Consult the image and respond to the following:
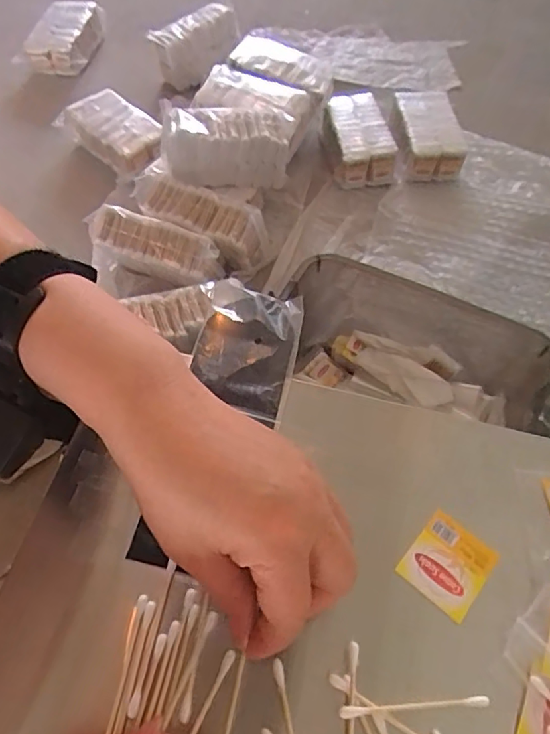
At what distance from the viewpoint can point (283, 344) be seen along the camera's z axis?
33.4 centimetres

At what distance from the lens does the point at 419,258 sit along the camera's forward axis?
0.96 meters

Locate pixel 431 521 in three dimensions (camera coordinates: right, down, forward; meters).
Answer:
(0.087, 0.086, 0.289)

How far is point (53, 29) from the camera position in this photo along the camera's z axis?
1.15 meters

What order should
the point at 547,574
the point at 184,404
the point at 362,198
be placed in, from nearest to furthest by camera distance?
the point at 184,404 < the point at 547,574 < the point at 362,198

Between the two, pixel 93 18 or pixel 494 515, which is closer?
pixel 494 515

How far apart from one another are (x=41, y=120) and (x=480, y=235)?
3.382ft

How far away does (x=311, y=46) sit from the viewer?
1268 mm

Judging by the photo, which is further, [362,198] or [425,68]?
[425,68]

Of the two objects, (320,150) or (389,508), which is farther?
(320,150)

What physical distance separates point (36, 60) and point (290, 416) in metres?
1.25

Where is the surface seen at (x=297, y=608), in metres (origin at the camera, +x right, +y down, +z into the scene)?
(0.009, 0.102, 0.220)

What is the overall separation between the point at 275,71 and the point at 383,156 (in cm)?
26.3

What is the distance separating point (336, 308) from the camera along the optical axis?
0.90 m

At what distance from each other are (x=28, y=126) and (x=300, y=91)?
69.6 centimetres

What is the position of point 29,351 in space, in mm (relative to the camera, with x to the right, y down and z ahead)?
(-111, -7, 234)

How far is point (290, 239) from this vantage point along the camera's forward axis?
3.377ft

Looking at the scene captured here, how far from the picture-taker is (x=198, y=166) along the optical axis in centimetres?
90.9

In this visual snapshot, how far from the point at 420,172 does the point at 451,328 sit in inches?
15.99

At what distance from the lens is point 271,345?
0.33 m

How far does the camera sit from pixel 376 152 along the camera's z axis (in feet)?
3.37

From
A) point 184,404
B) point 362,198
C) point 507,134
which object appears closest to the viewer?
point 184,404

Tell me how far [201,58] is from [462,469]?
3.871 feet
